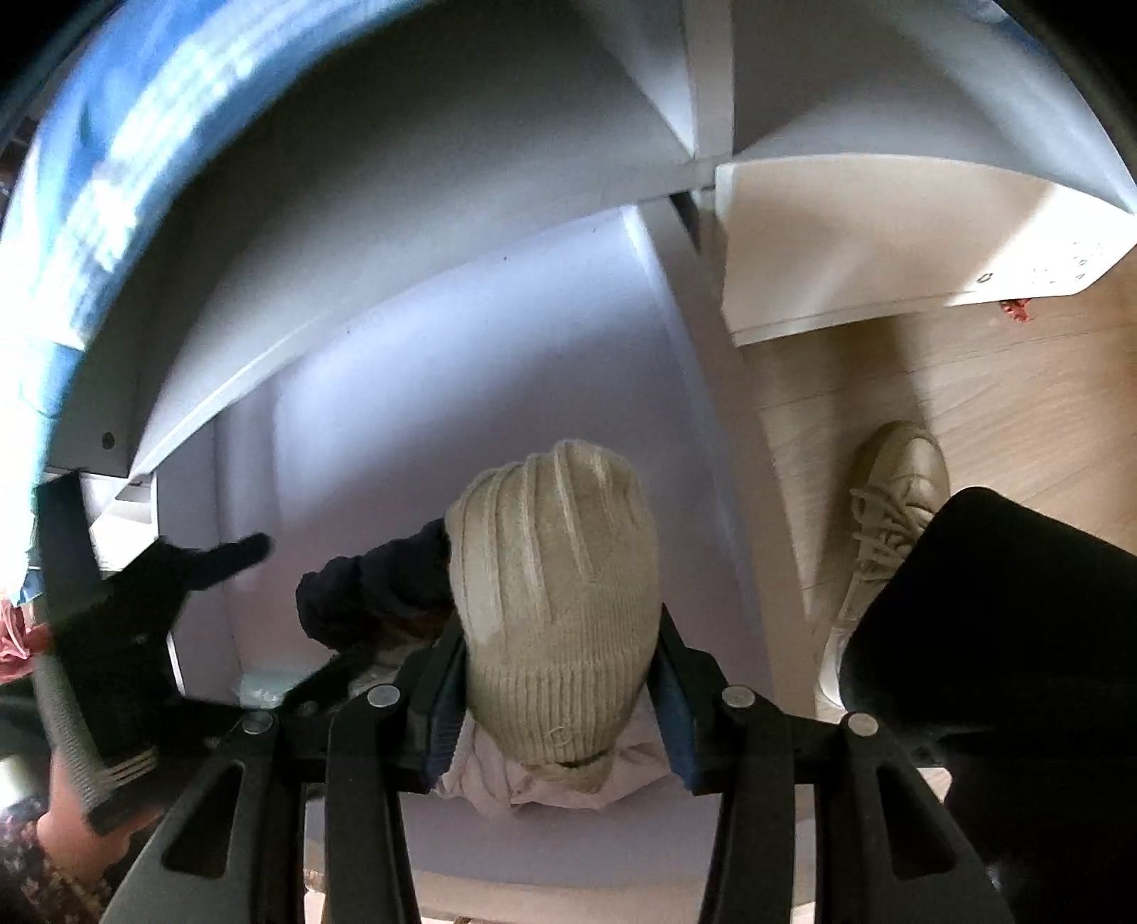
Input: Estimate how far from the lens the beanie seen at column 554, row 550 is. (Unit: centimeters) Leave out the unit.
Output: 9.1
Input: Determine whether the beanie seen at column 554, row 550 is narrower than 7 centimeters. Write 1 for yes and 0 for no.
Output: 1
